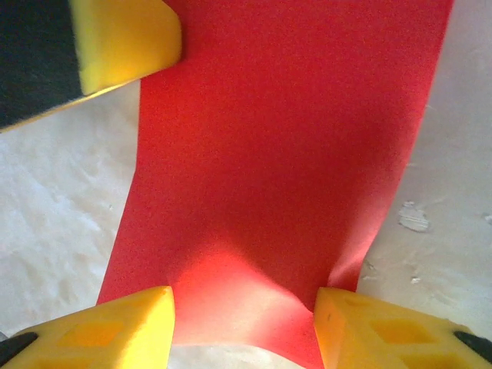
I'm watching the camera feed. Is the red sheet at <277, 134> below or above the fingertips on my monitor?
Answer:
above
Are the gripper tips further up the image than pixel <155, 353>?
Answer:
yes
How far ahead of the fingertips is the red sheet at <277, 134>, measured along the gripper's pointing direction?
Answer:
0.8 inches
